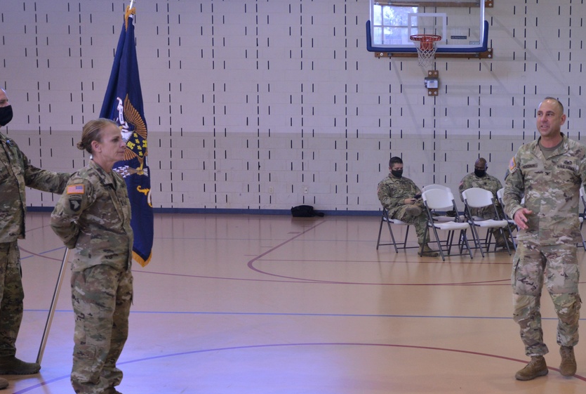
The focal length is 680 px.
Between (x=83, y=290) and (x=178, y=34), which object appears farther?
(x=178, y=34)

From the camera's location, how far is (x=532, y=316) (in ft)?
14.1

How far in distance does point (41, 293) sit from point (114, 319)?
3.53 meters

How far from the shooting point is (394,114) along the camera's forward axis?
14775mm

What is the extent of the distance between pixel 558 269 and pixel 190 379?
2385 mm

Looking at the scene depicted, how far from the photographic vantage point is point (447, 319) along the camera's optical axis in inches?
226

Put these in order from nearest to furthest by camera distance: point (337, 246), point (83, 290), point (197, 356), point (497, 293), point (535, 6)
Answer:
1. point (83, 290)
2. point (197, 356)
3. point (497, 293)
4. point (337, 246)
5. point (535, 6)

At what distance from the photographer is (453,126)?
14714mm

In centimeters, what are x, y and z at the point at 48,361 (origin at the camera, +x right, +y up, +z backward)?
(-166, -112, -464)

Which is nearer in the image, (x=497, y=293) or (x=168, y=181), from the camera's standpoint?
(x=497, y=293)

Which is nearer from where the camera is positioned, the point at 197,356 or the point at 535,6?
the point at 197,356

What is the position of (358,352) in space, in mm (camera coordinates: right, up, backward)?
(459, -1095, -4790)

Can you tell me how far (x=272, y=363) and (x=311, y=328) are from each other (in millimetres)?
953

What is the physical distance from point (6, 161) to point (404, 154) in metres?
11.4

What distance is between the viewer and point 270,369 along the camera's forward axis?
4.43 meters

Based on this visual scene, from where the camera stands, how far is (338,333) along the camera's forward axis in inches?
209

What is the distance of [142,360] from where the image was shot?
15.2 feet

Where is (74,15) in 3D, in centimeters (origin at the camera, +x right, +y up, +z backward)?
(-479, 397, -1504)

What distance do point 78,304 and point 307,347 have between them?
6.40 feet

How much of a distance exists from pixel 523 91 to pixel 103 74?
9.11m

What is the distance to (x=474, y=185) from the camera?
10.6m

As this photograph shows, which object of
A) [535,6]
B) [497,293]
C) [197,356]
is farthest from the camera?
[535,6]

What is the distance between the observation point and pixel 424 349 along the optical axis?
4.87m
